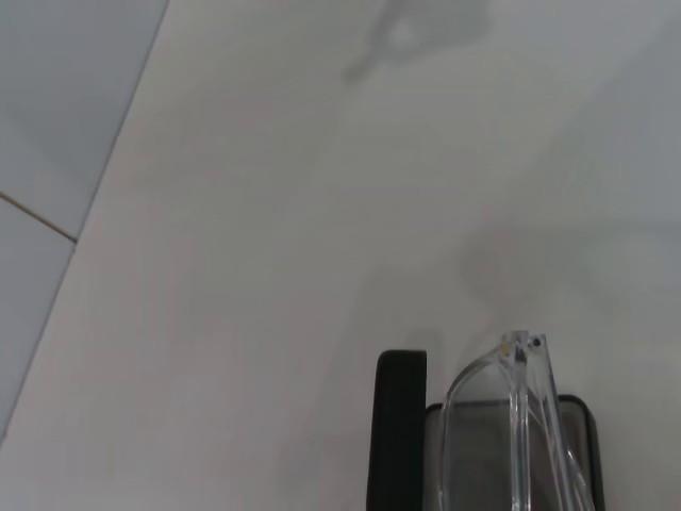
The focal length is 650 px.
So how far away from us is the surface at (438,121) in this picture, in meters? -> 0.352 meters
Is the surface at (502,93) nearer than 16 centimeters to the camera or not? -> no
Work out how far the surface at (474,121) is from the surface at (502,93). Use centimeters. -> 2.1 centimeters
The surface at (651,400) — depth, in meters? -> 0.238 meters
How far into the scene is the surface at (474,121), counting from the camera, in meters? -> 0.339 meters
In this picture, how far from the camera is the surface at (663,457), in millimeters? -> 227 millimeters
